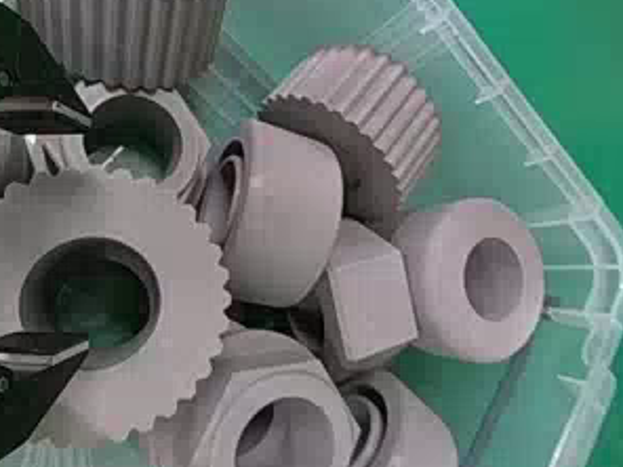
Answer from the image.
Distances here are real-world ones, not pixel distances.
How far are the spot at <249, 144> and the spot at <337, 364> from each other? That's roughly 5.2 in.
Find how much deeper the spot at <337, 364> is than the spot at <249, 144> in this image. The spot at <337, 364> is farther by 1.6 in.
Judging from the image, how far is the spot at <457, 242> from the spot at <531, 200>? Approximately 2.5 in.
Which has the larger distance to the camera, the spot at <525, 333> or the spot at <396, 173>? The spot at <525, 333> is the more distant one.
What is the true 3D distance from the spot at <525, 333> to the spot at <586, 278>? It comes to 2.0 in.
